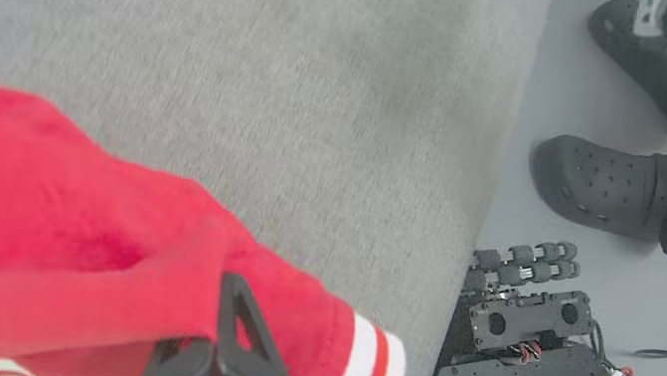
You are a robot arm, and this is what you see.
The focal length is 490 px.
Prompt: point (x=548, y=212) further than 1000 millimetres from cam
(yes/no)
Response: no

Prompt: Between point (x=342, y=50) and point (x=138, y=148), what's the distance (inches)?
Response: 5.7 inches

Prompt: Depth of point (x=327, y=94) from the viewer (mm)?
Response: 303 millimetres

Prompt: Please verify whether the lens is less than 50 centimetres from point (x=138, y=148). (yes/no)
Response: yes

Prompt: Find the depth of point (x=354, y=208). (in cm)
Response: 29.8 centimetres

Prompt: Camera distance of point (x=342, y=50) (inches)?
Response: 12.4 inches

